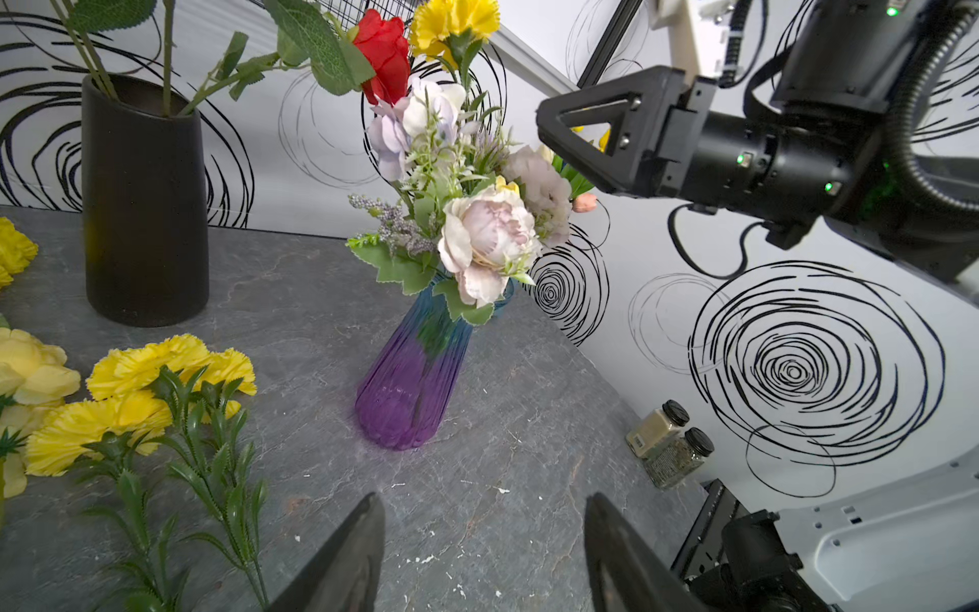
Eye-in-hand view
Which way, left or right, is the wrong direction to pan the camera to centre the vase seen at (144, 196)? right
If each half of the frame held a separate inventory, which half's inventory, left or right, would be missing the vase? right
